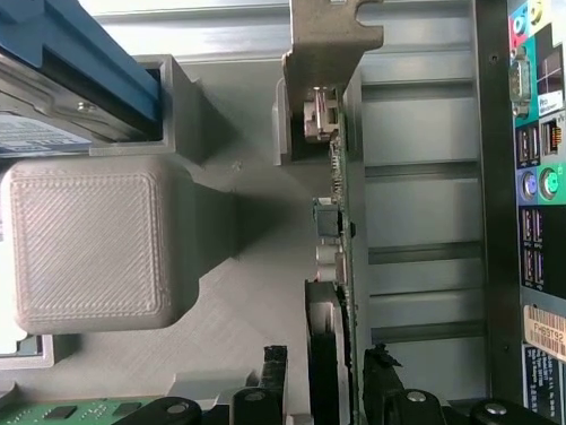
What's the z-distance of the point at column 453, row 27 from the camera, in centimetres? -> 21.6 cm
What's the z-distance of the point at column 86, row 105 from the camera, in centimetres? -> 12.8 cm
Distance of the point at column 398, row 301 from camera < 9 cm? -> No
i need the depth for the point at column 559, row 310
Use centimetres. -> 16.9 cm
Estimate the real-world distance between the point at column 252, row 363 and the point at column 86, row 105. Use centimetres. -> 13.9 cm
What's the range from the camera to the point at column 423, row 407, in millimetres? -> 94 mm
